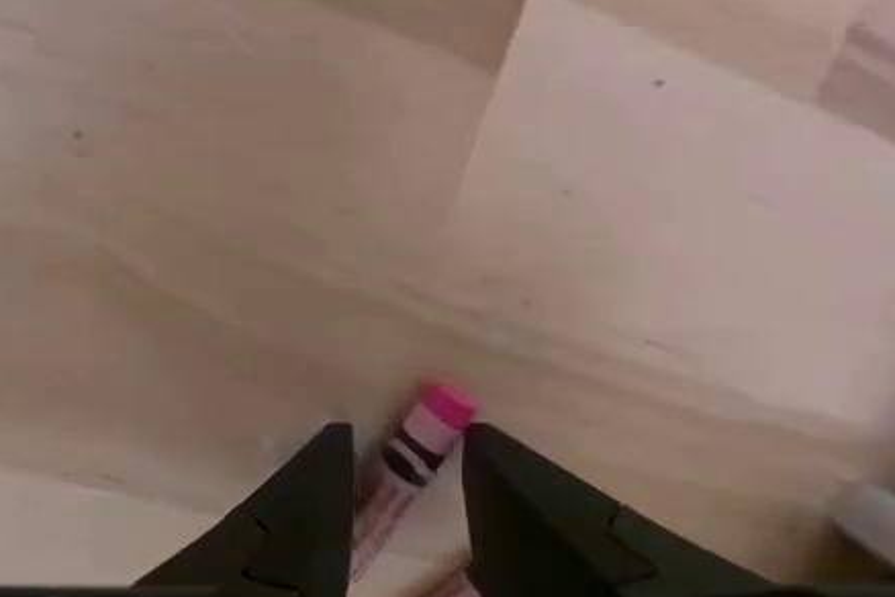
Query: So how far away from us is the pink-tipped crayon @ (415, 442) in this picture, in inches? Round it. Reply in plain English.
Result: The depth of the pink-tipped crayon @ (415, 442) is 4 inches.
